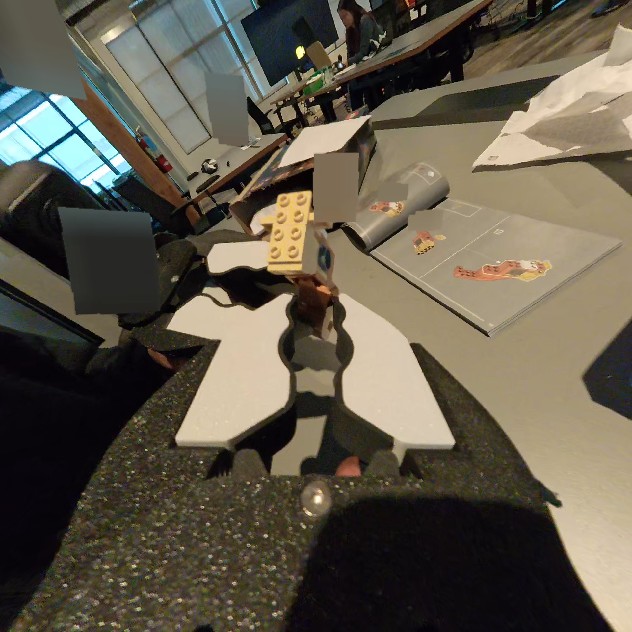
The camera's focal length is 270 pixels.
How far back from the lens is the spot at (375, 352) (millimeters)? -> It's about 90 mm away.
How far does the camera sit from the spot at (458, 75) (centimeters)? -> 209.1 cm, roughly.
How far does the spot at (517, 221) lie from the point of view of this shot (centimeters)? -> It's 26.7 cm away.
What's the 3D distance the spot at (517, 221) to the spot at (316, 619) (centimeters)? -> Looks like 33.7 cm.
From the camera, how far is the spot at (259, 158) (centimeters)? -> I'd estimate 174.1 cm.
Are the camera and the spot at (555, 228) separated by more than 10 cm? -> yes
